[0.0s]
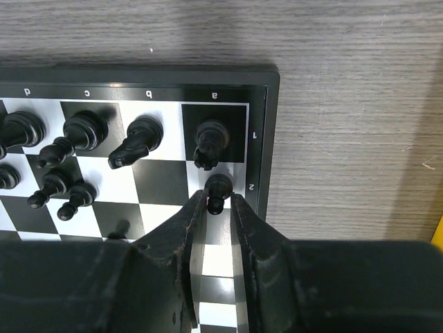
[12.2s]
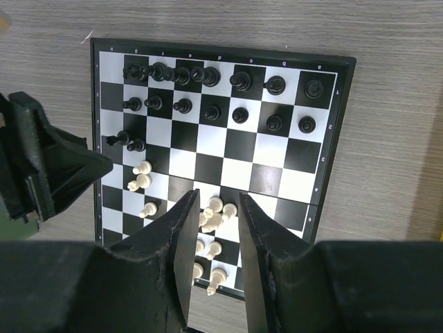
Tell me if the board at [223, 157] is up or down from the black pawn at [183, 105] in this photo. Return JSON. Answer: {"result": "down"}
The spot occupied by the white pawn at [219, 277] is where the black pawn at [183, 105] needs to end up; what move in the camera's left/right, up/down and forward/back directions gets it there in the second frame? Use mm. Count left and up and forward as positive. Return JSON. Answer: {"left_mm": -35, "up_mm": -192, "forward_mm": 43}
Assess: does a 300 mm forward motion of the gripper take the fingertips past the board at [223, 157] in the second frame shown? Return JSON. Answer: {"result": true}
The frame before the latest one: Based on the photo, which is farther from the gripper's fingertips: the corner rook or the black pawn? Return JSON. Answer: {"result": "corner rook"}
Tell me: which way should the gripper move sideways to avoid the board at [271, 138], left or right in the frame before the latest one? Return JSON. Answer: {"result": "left"}
